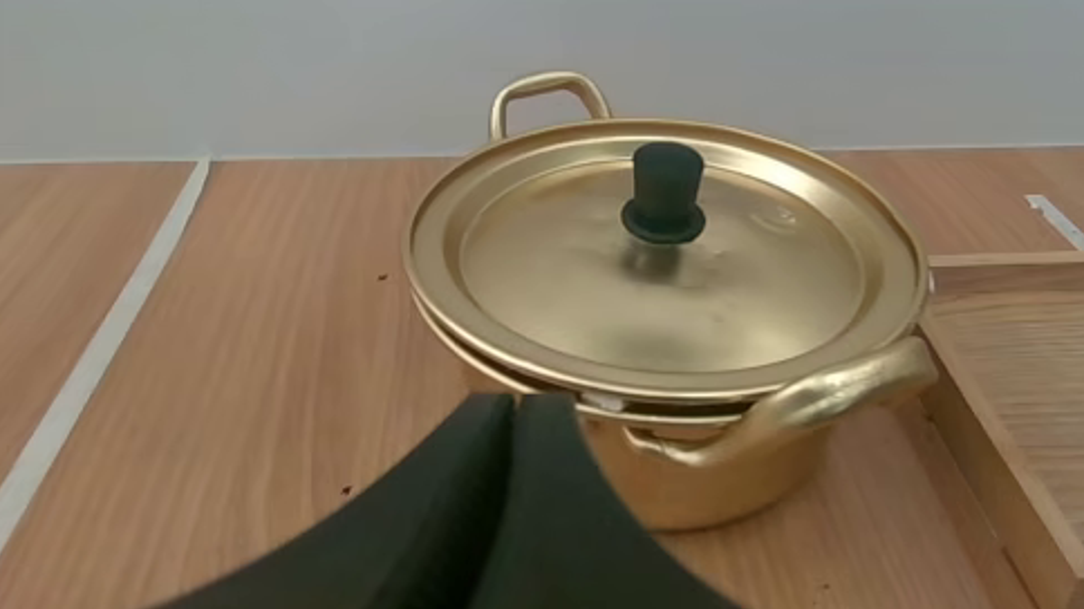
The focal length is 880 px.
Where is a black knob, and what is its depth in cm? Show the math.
Pixel: (659, 216)
Opposite edges: (664, 142), (664, 242)
Span in the image = 242 - 142 = 100 px
True span: about 3.2 cm
Depth = focal length * true span / span in the image = 880 * 3.2 / 100 = 28.2 cm
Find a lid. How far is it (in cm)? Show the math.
Pixel: (655, 260)
Opposite edges: (409, 229), (923, 293)
Span in the image = sqrt((923 - 409)^2 + (293 - 229)^2) = 518 px
True span: about 16.6 cm
Depth = focal length * true span / span in the image = 880 * 16.6 / 518 = 28.2 cm
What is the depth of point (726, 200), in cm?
31.7
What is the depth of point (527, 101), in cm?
48.3
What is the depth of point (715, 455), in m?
0.226
